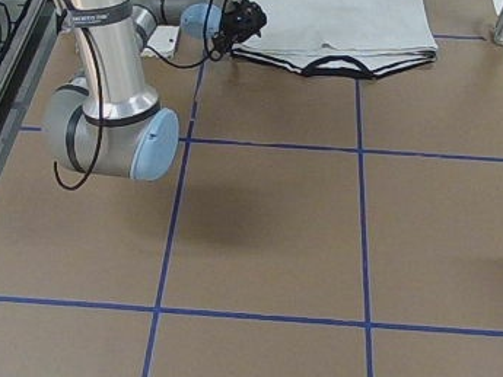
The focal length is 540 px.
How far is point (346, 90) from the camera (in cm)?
134.8
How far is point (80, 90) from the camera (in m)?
0.912
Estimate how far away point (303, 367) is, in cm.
96.3
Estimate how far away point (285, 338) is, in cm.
99.3
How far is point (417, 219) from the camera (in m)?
1.139
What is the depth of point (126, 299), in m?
1.032
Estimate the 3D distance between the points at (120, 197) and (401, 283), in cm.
61.2
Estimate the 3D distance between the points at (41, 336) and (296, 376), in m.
0.473
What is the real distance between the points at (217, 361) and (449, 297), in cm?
45.8
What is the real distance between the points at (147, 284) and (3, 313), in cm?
27.2
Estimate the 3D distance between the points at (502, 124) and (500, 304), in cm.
45.9
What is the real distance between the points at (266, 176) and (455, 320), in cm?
47.9
